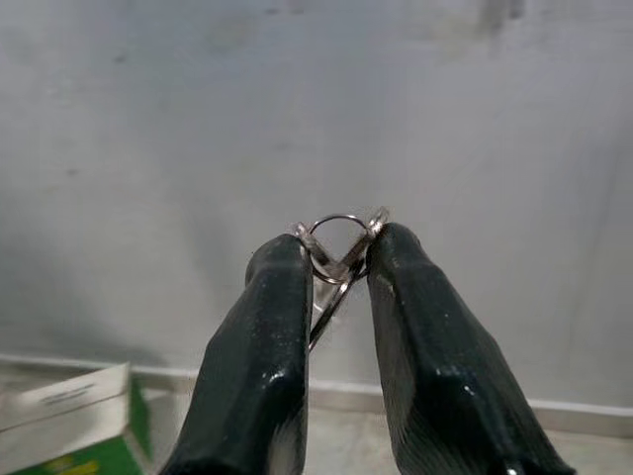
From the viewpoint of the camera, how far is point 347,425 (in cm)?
92.0

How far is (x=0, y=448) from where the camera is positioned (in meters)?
0.823

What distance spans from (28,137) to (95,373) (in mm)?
540

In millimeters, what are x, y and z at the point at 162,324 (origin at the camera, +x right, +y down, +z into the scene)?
(-343, 210, 886)

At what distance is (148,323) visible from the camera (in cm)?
89.4

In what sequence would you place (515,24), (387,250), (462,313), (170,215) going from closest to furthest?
(462,313)
(387,250)
(515,24)
(170,215)

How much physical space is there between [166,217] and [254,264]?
2.441ft

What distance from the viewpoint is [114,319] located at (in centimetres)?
91.3

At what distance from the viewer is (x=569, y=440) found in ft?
2.780

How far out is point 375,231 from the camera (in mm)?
97

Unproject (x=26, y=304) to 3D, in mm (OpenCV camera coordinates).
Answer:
(-696, 179, 951)

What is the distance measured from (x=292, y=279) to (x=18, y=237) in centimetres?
100.1

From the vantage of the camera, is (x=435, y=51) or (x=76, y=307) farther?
(x=76, y=307)

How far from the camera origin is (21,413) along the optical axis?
0.872 m

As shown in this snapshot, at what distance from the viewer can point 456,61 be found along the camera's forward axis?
520 millimetres

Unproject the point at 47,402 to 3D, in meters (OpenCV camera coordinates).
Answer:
(-0.599, 0.385, 0.884)

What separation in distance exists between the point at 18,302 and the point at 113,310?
26.3 centimetres

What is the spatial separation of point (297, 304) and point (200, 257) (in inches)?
29.68

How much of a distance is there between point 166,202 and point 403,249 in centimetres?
74.8

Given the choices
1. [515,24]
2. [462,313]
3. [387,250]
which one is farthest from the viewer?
[515,24]

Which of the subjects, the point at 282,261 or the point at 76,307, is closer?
the point at 282,261

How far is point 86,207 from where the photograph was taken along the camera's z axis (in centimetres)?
79.9
